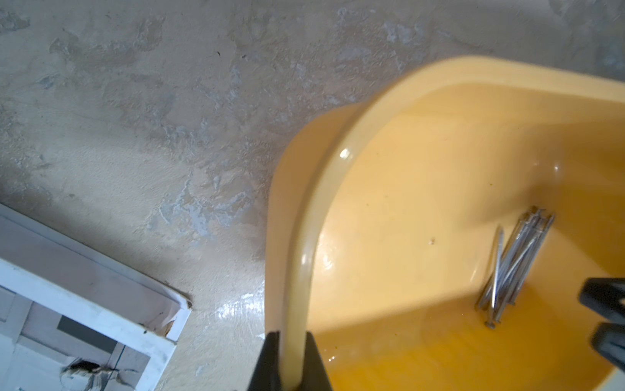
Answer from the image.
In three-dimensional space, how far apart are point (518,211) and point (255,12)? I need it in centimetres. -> 23.7 centimetres.
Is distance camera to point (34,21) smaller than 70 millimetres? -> No.
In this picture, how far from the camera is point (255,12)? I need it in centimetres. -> 16.8 centimetres.
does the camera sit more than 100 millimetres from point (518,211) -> Yes.
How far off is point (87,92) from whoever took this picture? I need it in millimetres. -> 158 millimetres.
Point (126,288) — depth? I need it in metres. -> 0.164 metres.
